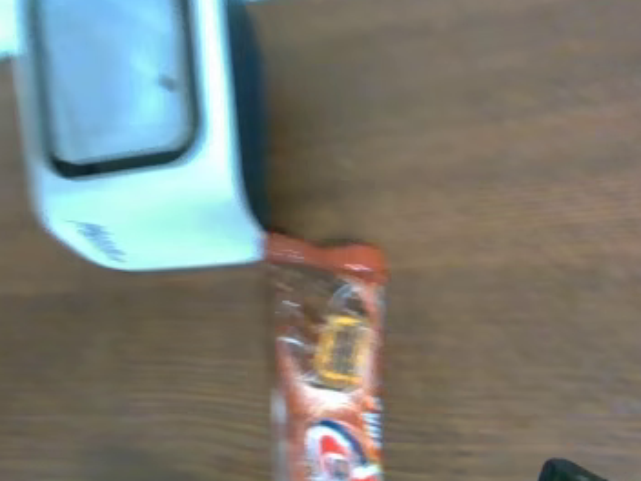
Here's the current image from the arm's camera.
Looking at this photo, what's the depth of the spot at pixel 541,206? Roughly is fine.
~248 mm.
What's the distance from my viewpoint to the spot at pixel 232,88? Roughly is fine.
~228 mm.
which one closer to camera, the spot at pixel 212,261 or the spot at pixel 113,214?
The spot at pixel 113,214.
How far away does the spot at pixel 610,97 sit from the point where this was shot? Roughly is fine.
~255 mm.
